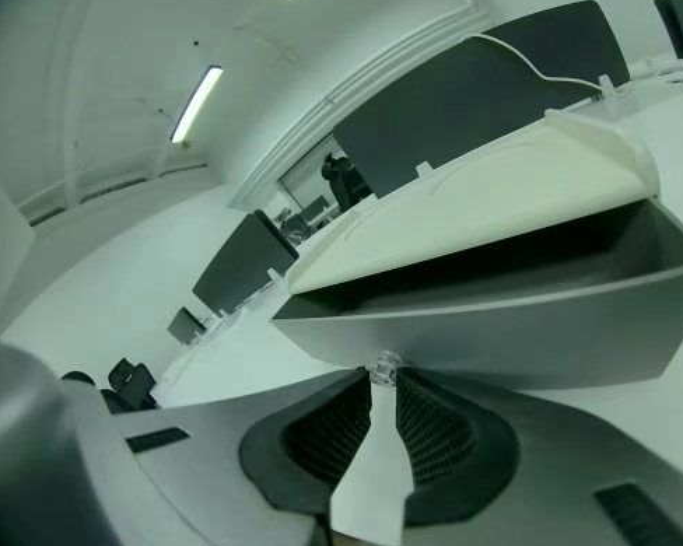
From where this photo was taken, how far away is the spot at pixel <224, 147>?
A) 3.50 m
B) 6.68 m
A)
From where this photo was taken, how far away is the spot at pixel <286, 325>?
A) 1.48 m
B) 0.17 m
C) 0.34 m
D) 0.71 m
B)
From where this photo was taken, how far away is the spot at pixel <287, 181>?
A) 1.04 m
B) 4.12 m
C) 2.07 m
B)
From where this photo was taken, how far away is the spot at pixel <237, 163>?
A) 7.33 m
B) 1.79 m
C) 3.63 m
C)
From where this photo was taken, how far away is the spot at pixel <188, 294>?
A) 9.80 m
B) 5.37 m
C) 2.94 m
C)
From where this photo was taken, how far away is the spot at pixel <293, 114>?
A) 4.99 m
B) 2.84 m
B)
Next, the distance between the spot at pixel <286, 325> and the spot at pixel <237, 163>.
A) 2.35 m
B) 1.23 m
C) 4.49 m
C)
